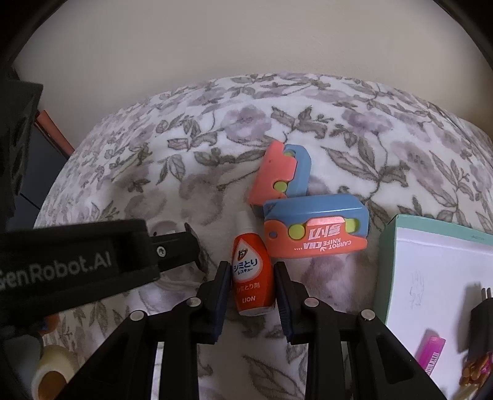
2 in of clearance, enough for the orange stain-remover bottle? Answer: Yes.
